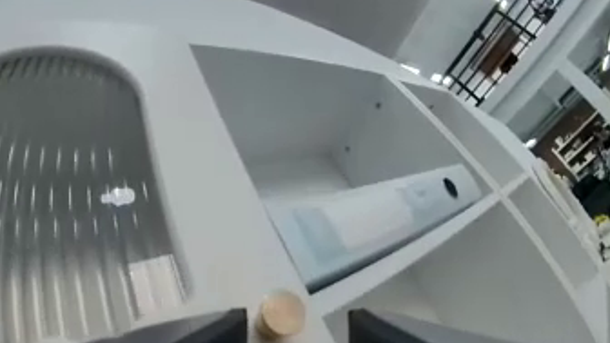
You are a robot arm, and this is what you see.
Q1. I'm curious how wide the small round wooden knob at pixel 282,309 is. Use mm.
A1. 22

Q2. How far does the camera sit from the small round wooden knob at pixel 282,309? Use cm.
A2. 12.5

